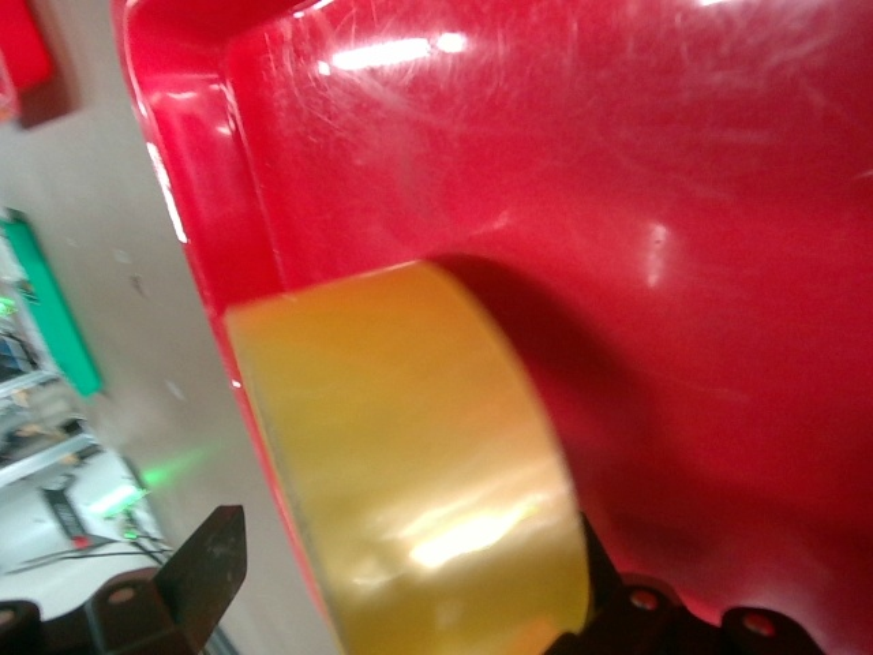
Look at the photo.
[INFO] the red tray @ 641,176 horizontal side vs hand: Right.
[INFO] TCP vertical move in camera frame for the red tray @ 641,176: Up.
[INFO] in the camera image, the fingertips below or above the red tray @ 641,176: Below.
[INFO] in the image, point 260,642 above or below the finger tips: Below.
